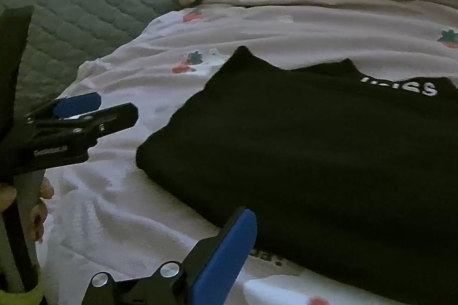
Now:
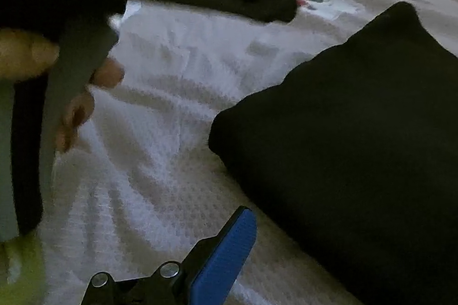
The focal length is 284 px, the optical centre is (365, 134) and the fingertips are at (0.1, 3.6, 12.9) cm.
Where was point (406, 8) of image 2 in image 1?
[242, 50]
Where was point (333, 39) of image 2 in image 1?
[200, 88]
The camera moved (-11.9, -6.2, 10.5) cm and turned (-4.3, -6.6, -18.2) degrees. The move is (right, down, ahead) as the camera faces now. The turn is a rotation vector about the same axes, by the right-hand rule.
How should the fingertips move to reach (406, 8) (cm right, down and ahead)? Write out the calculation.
Same point in image 1: (242, 50)
Lens distortion: too large to triangulate
Depth ≈ 24.8 cm
Right of the camera ≈ 3.9 cm
Down from the camera ≈ -11.8 cm
From the fingertips = (right, down, depth) − fingertips = (3.9, -11.8, 24.8) − (0.1, 3.6, 12.9) = (3.8, -15.4, 11.9) cm
Between the fingers? no
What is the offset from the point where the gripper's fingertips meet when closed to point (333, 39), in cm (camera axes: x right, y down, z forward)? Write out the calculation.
Same point in image 1: (200, 88)
Lens distortion: too large to triangulate
Depth ≈ 25.3 cm
Right of the camera ≈ -3.0 cm
Down from the camera ≈ -8.8 cm
From the fingertips = (right, down, depth) − fingertips = (-3.0, -8.8, 25.3) − (0.1, 3.6, 12.9) = (-3.1, -12.4, 12.4) cm
Between the fingers? no
